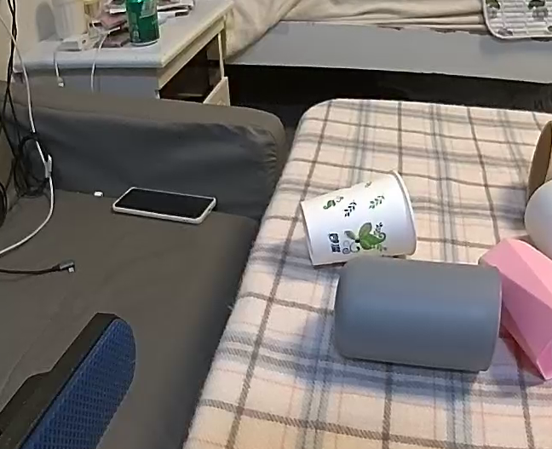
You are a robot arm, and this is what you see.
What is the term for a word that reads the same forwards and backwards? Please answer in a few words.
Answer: A palindrome
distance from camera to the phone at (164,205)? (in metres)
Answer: 0.832 metres
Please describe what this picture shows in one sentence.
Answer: The picture shows an indoor scene in which a paper cup, a grey cylindrical object and a pink faceted object lie on a cloth-covered surface, beside a dark grey seat with a phone and cables on it.
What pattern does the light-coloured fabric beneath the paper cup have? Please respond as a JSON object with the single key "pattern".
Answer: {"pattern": "plaid"}
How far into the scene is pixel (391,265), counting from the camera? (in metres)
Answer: 0.324 metres
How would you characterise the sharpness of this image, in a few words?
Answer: Slightly soft, with smoothed detail
